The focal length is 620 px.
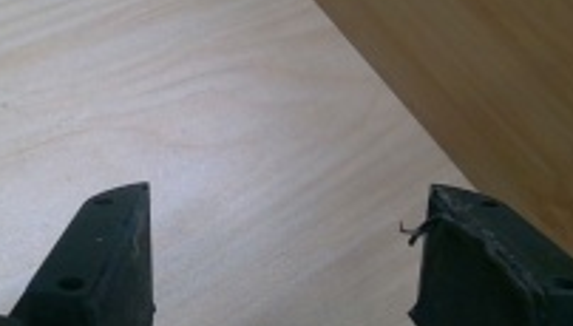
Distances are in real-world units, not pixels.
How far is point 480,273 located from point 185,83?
0.098 meters

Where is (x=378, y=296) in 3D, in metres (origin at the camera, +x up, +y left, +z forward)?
(-0.029, -0.020, 0.135)

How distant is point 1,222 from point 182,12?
0.250ft

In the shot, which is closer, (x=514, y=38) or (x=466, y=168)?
(x=514, y=38)

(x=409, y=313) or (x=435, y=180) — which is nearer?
(x=409, y=313)

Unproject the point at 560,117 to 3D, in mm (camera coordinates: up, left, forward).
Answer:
(9, -52, 124)

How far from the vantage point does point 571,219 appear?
0.131 metres

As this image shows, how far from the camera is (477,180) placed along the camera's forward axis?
0.494 ft

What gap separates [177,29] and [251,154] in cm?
4.4

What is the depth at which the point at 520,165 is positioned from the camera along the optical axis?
0.137m

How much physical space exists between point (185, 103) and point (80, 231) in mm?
77

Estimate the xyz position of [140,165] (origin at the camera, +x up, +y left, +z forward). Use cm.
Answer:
(-0.1, 3.5, 14.4)

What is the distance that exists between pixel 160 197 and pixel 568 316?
9.3 cm

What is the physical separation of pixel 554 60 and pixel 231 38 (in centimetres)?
8.3

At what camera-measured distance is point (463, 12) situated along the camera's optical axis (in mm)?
134

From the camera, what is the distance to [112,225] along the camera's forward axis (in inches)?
3.31

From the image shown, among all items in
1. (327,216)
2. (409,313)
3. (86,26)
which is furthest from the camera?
(86,26)

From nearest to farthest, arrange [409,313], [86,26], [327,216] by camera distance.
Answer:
[409,313] < [327,216] < [86,26]

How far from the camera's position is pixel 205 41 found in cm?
16.7

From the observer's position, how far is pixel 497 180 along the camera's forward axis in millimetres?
145

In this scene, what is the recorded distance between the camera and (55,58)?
6.23 inches

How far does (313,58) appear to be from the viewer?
0.554ft
